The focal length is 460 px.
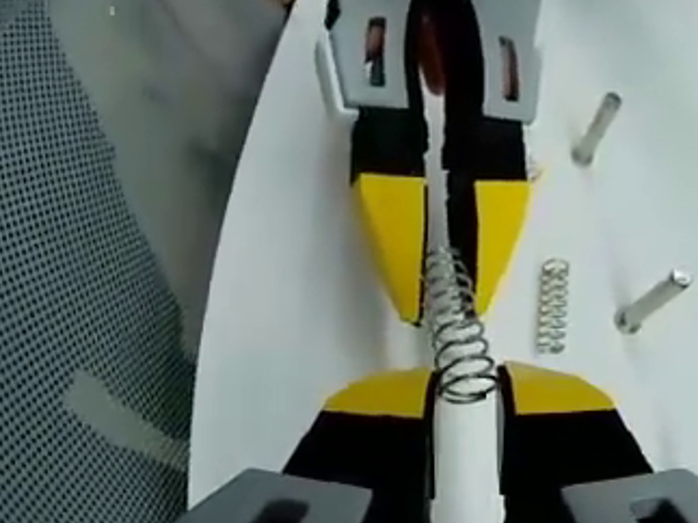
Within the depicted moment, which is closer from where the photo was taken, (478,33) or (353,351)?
(478,33)

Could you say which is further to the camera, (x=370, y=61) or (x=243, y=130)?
(x=243, y=130)

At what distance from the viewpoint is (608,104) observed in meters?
0.230

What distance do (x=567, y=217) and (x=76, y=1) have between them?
12.33 inches

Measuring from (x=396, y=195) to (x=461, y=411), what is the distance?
0.120 m

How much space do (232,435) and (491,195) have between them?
0.526 feet

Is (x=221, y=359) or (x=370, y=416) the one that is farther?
(x=221, y=359)

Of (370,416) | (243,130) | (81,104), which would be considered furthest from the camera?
(243,130)

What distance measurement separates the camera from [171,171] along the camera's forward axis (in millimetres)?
258

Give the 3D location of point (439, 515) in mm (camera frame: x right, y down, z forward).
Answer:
(33, 118, 184)

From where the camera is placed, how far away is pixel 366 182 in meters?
0.141

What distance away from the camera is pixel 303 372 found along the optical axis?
0.219 meters

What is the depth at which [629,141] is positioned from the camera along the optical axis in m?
0.286

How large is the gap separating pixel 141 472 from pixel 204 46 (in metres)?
0.266

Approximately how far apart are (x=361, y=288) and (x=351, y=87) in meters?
0.123

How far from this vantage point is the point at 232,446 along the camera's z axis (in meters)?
0.202

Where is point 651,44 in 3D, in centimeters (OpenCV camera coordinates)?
(30.3, -21.5, 35.0)

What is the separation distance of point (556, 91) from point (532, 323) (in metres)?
0.196

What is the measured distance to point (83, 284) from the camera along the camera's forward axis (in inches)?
7.80

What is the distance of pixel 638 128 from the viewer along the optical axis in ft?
0.960

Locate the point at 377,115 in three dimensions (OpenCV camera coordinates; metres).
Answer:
(0.008, -0.046, 0.139)

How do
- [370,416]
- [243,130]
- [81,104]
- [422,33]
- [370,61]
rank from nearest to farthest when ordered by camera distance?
[370,416], [370,61], [422,33], [81,104], [243,130]

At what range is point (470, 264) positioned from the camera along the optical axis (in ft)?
0.485
